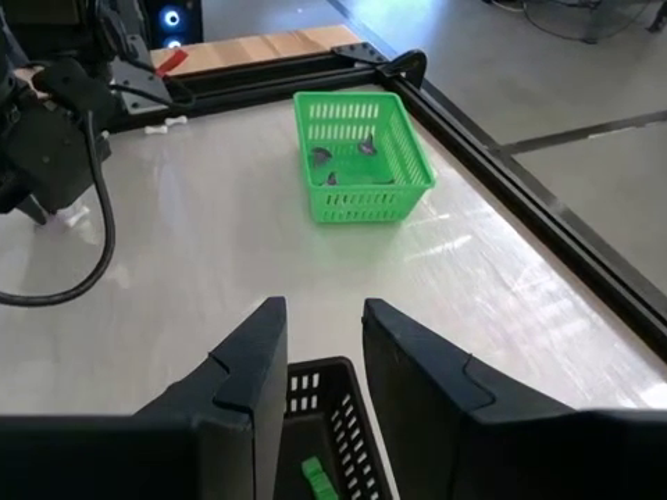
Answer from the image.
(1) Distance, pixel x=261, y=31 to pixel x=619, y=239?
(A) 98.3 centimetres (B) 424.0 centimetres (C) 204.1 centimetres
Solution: (C) 204.1 centimetres
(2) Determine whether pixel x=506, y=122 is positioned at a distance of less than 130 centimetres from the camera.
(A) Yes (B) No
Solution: (B) No
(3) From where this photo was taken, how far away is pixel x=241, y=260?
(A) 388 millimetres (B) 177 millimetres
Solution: (A) 388 millimetres
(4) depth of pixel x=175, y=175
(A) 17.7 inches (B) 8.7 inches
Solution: (A) 17.7 inches
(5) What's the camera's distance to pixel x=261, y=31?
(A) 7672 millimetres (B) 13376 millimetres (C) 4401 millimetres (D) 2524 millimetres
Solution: (D) 2524 millimetres
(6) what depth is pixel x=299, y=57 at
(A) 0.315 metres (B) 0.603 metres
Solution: (B) 0.603 metres
